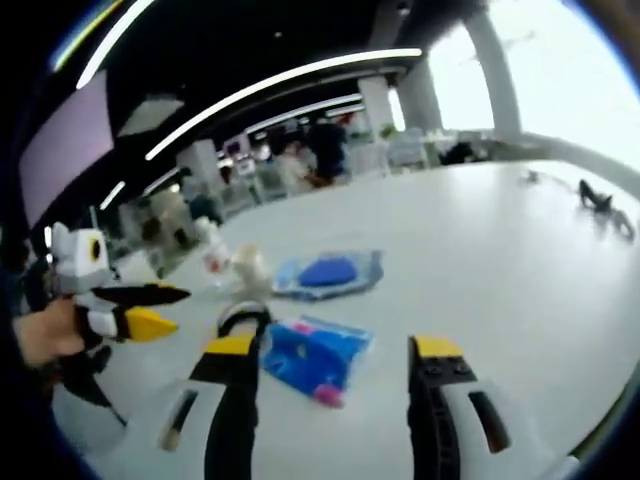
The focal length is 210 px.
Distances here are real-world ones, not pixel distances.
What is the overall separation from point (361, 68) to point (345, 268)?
18.305ft

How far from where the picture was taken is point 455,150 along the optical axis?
2.044 m

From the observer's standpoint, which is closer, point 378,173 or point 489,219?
point 489,219

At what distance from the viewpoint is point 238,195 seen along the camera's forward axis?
9.001ft

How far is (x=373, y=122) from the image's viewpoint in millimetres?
4961

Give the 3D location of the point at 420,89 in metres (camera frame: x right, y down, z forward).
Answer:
(2.149, -3.664, 3.717)

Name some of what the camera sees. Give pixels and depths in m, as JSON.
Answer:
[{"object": "packet", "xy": [312, 356], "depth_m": 0.239}, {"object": "coil", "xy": [240, 318], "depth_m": 0.348}]

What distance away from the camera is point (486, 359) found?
170 millimetres

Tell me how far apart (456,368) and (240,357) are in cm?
9.4

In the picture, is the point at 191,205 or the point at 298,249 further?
the point at 191,205

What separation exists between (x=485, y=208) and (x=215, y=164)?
236.86 inches

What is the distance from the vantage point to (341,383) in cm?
20.0

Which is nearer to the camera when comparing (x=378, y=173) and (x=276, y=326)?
(x=276, y=326)

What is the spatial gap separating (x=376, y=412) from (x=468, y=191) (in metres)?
0.724

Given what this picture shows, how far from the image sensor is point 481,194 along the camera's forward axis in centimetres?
56.7

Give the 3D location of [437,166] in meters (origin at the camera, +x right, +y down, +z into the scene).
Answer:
(1.622, -1.168, 2.763)

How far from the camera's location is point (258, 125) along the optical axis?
186.10 inches

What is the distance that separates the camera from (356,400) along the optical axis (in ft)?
0.610
